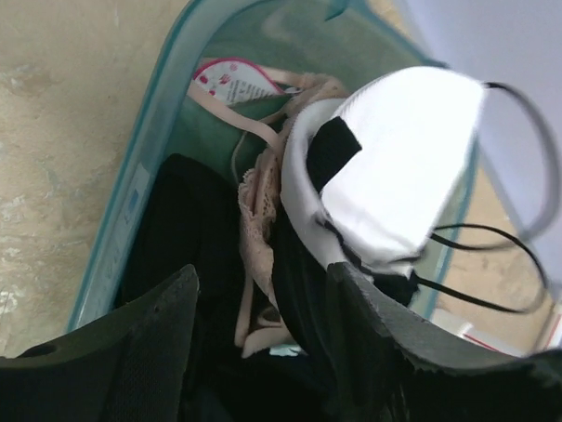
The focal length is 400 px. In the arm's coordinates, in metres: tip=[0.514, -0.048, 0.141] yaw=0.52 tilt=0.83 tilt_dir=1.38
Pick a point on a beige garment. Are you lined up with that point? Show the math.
Beige garment: at (259, 334)
Spot straight below the gripper: (187, 222)
Error right in the image: about 0.040 m
Error up in the image: about -0.077 m
Image right, in the arm's axes = (cos(yaw), sin(yaw)) = (cos(0.52), sin(0.52)) = (0.868, 0.497)
Image up, in the arm's axes = (-sin(yaw), cos(yaw)) = (-0.497, 0.868)
Move = error right * image right + error up * image up = 0.040 * (0.868, 0.497) + (-0.077) * (-0.497, 0.868) = (0.073, -0.047) m
New position = tip + move = (0.514, -0.048) + (0.073, -0.047) = (0.587, -0.095) m
Distance to move = sqrt(0.073^2 + (-0.047)^2) = 0.087 m
Lined up (within 0.02 m)? 0.087 >= 0.02, so no
